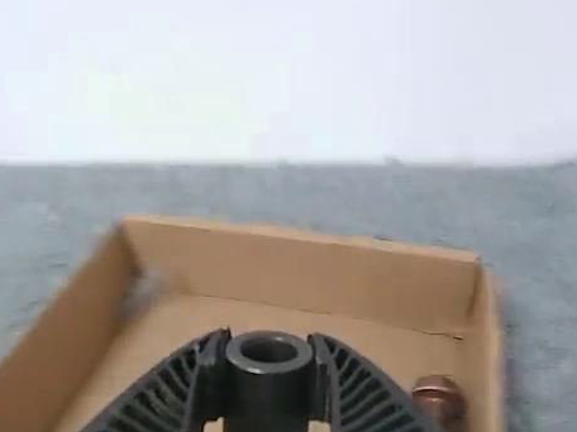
Input: Find the distance between the black sleeve at (266, 426) and the camera. A rough figure will do.
Output: 12 cm
Input: What is the distance between the camera and point (475, 42)? A rough figure will do.
Output: 44 cm
Input: Q: distance between the black sleeve at (266, 426) and point (363, 187)? A rough figure will do.
Output: 39 cm
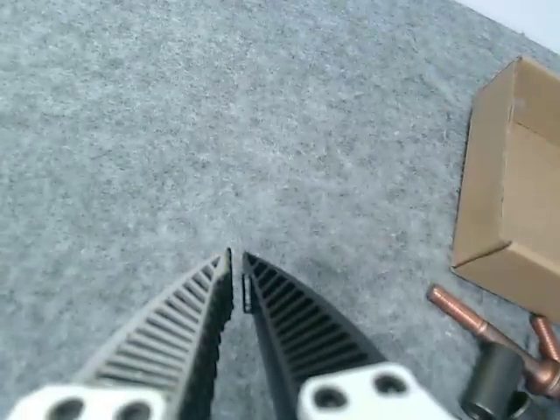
Input: Find the distance between point (173, 182) and the camera. A rough figure will do.
Output: 23 cm
Input: What is the distance between the camera and point (262, 302)? A rough figure will do.
Output: 11 cm
Input: Q: distance between point (173, 182) and point (106, 360)? A rough figure will do.
Output: 16 cm
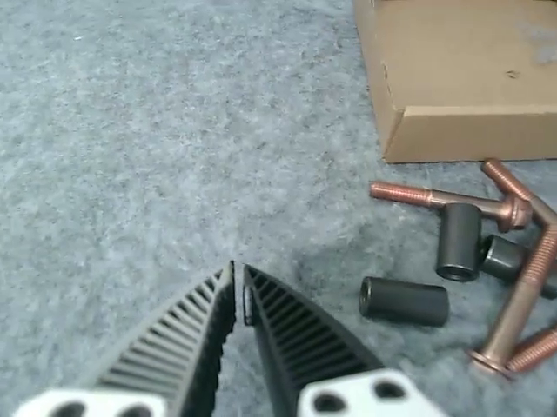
Input: Find the distance between the dark sleeve at (404, 301) and the camera. A rough figure will do.
Output: 16 cm
Input: What is the distance between the camera and point (72, 93)? A rough figure will do.
Output: 22 cm
Input: Q: distance between the dark sleeve at (404, 301) and point (319, 240)? A rough figure will do.
Output: 5 cm
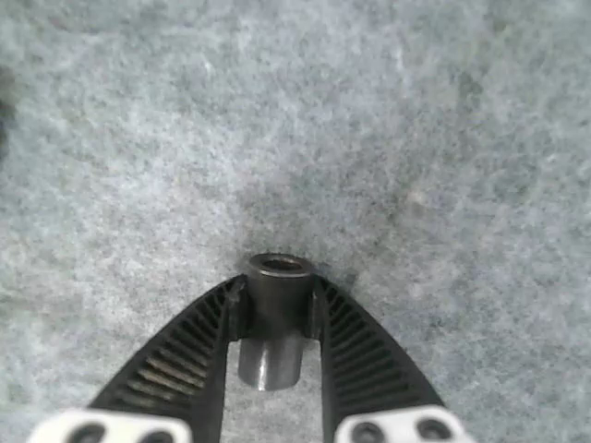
Input: Find the distance between the sleeve at (275, 321) and the camera. A rough figure will do.
Output: 11 cm
Input: What is the distance between the camera and point (455, 89)? A rough figure will do.
Output: 11 cm
Input: Q: distance between the sleeve at (275, 321) and point (371, 80)? A rough figure will do.
Output: 7 cm
